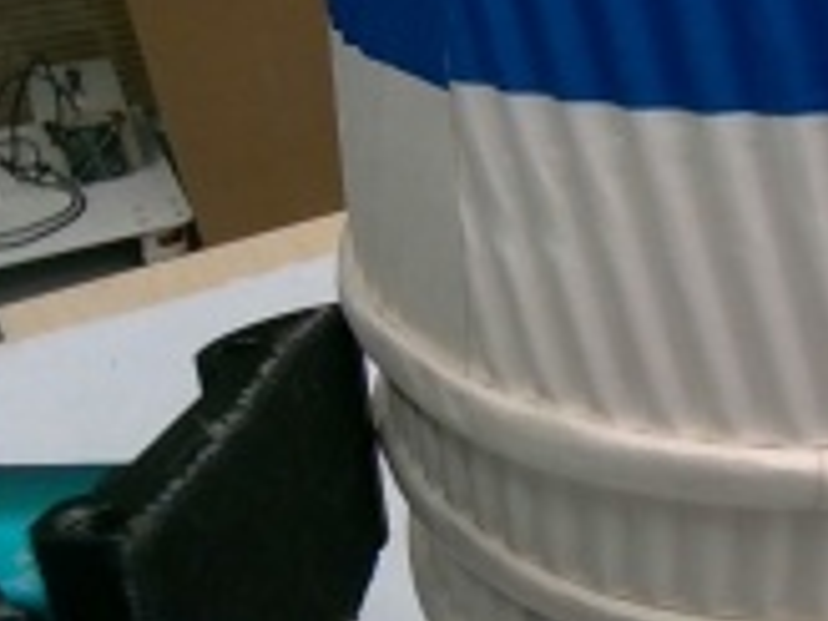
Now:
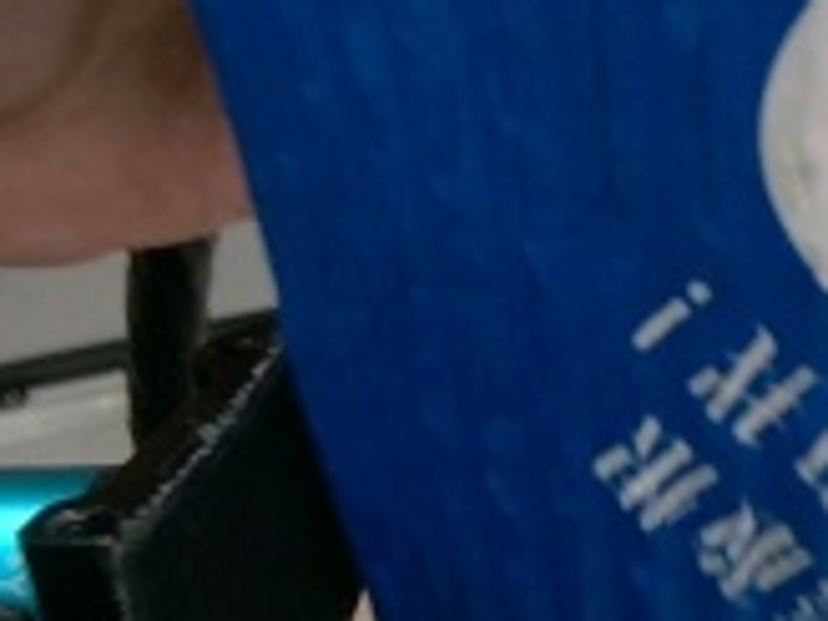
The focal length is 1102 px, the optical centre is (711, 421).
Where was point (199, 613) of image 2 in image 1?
on the gripper
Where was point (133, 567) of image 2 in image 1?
on the gripper
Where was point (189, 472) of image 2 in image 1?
on the gripper
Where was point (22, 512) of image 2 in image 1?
on the gripper
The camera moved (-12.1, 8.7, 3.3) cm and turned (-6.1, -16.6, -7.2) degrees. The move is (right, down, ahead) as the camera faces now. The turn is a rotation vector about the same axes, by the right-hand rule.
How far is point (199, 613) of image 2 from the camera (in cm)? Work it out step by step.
Match in image 1: it moves with the camera, so can't triangulate
Depth ~ 7.2 cm
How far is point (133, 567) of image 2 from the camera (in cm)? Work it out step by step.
Match in image 1: it moves with the camera, so can't triangulate
Depth ~ 6.6 cm
